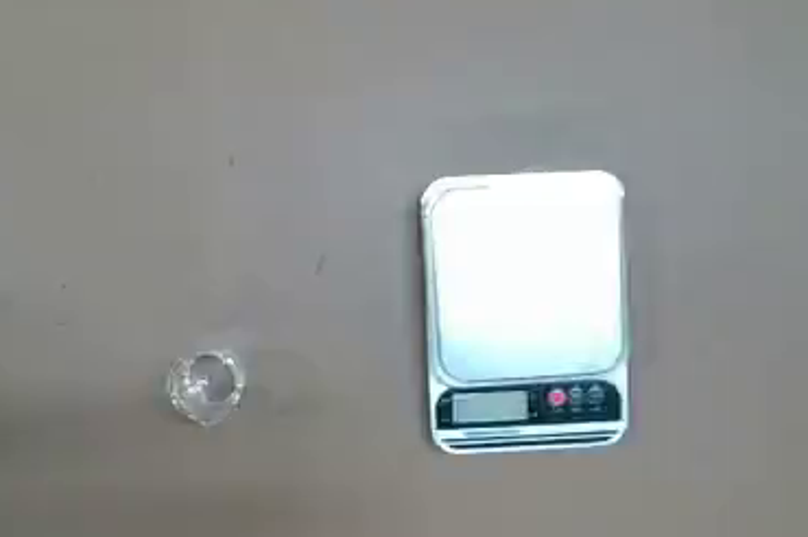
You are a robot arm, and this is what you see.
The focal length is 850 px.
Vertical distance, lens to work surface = 25.0 inches
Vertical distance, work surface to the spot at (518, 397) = 0.8 inches
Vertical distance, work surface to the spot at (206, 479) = 0.0 inches
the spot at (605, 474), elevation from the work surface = 0.0 inches
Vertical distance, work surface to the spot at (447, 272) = 1.1 inches
